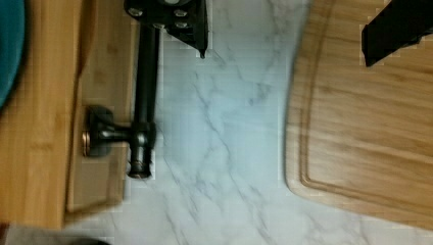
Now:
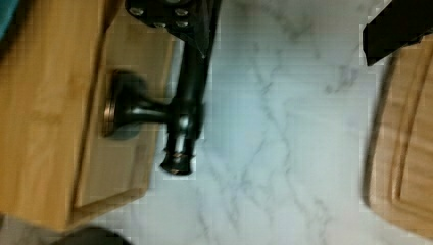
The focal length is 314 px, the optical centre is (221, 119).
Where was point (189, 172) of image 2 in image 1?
[149, 174]
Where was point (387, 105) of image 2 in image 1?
[290, 109]
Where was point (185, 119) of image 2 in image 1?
[141, 134]
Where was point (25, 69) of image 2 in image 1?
[22, 115]
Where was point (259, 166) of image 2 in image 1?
[208, 168]
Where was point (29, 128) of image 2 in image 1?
[28, 155]
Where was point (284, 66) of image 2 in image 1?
[217, 90]
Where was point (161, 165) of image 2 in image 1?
[129, 175]
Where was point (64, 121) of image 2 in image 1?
[55, 148]
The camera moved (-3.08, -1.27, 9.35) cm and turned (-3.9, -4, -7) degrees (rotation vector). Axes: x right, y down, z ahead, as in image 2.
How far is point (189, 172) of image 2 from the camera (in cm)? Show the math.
Match in image 1: (149, 174)
Lens distortion: small
Without the rotation = (149, 174) rotated by (3.9, 4, 7) degrees = (168, 144)
Disparity in y = 144 − 172 = -28 px
Pixels from centre = 144 − 119 = 25 px
Depth = (focal length × move down − pixels from centre × move ahead) / disparity = (314 × (-1.27) − 25 × 9.35) / (-28) = (-398.78 − 233.75) / (-28) = -632.53 / (-28) = 22.6 cm
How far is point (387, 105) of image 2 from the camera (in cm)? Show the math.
Match in image 1: (290, 109)
Lens distortion: small
Without the rotation = (290, 109) rotated by (3.9, 4, 7) degrees = (316, 97)
Disparity in x = 316 − 387 = -71 px
Pixels from centre = 316 − 221 = 95 px
Depth = (focal length × move right − pixels from centre × move ahead) / disparity = (314 × (-3.08) − 95 × 9.35) / (-71) = (-967.12 − 888.25) / (-71) = -1855.37 / (-71) = 26.1 cm
